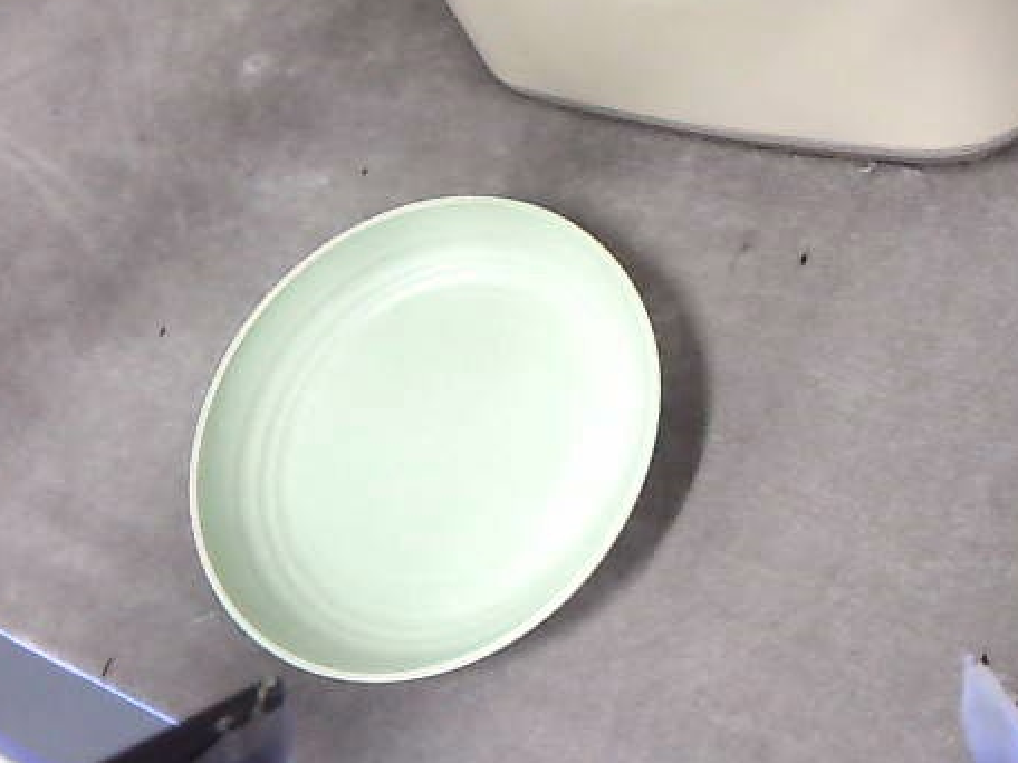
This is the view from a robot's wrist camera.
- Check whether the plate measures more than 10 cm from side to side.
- yep
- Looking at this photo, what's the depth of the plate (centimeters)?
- 40 cm
